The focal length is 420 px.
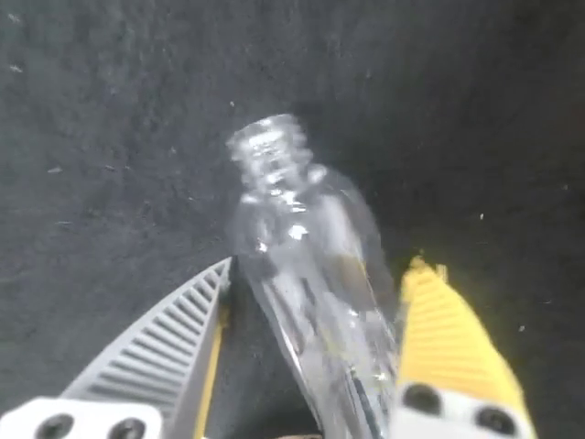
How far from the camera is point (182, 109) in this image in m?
0.13

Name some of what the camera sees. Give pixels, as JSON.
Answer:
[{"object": "clear bottle", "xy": [303, 237]}]

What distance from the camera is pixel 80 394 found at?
78 mm

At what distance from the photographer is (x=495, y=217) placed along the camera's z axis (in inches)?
5.92

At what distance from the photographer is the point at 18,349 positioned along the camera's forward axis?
16.3 cm

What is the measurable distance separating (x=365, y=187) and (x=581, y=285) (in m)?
0.10

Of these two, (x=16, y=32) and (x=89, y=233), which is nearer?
(x=16, y=32)

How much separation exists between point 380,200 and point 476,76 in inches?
1.88

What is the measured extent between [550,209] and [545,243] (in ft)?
0.04

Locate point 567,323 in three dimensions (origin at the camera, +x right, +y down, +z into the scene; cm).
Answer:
(11.2, 4.2, 17.3)

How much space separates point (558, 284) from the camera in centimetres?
16.4

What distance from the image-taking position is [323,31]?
12.0 centimetres

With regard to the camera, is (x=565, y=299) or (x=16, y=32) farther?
(x=565, y=299)

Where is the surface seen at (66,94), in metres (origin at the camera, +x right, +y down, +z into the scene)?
(-0.067, -0.037, 0.123)

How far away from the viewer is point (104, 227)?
142mm

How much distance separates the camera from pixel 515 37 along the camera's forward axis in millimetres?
124

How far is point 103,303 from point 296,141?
95 millimetres
